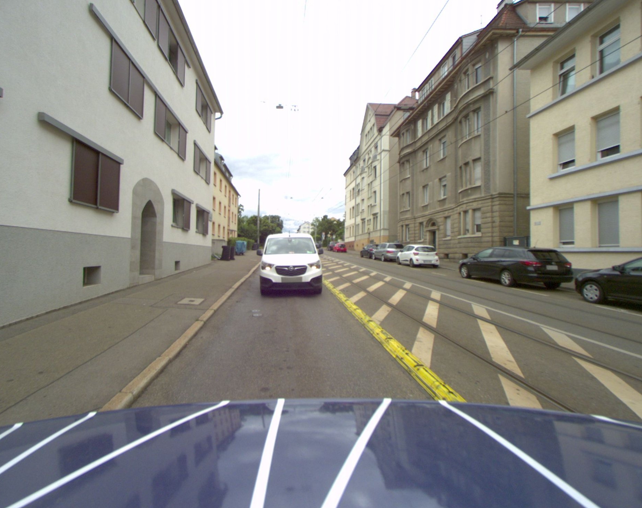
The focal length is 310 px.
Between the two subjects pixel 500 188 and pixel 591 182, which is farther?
pixel 500 188

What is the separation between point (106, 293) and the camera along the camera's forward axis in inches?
273

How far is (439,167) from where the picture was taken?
26.7 m

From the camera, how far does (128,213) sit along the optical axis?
7.84m

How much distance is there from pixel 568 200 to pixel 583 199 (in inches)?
27.6

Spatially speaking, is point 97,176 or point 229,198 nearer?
point 97,176

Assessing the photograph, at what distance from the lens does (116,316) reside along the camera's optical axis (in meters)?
5.86

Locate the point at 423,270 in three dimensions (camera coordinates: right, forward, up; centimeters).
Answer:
(588, 1975, -93)

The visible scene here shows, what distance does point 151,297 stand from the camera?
25.8 feet

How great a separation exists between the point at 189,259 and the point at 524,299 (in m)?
12.3

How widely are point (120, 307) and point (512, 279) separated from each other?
12.4 m

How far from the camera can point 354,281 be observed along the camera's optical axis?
516 inches

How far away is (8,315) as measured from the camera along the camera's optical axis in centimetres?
427

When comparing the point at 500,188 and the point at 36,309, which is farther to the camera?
the point at 500,188

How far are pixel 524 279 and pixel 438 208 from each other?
52.9ft

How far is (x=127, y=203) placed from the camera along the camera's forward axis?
7799 mm

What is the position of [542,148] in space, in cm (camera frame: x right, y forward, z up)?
(1017, 1602, 496)

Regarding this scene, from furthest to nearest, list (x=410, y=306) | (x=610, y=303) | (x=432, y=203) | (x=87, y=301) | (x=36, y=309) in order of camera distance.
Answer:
(x=432, y=203)
(x=610, y=303)
(x=410, y=306)
(x=87, y=301)
(x=36, y=309)

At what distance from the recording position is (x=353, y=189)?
56.3 meters

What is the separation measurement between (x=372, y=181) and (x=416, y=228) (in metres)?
13.8

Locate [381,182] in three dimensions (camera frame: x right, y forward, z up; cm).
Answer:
(716, 4034, 898)

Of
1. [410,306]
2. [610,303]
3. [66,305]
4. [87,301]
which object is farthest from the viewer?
[610,303]

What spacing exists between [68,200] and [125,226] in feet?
7.81
